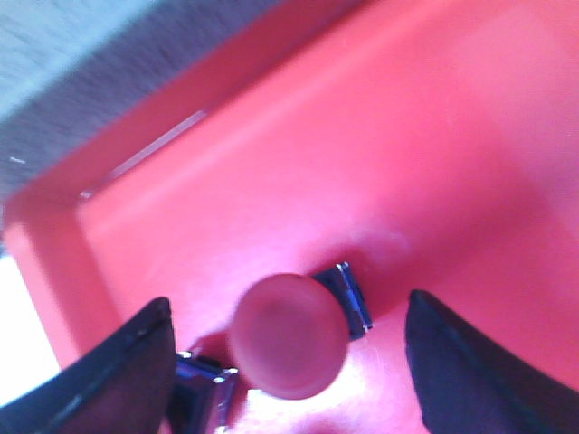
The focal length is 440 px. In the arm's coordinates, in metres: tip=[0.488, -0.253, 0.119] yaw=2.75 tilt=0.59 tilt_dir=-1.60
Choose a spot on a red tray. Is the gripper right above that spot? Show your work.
Red tray: at (407, 151)
Where the gripper would land: (310, 324)
Gap right in the image ~ 0.033 m
Gap up in the image ~ 0.072 m
Image right, in the arm's axes = (cos(yaw), sin(yaw)) = (cos(2.75), sin(2.75)) = (-0.924, 0.382)
Image up, in the arm's axes = (-sin(yaw), cos(yaw)) = (-0.382, -0.924)
Move = gap right * image right + gap up * image up = 0.033 * (-0.924, 0.382) + 0.072 * (-0.382, -0.924) = (-0.058, -0.054) m
Goal = tip + move = (0.488, -0.253) + (-0.058, -0.054) = (0.430, -0.307) m
Distance to move = sqrt((-0.058)**2 + (-0.054)**2) = 0.079 m
Lined up (within 0.02 m)? 0.079 >= 0.02, so no
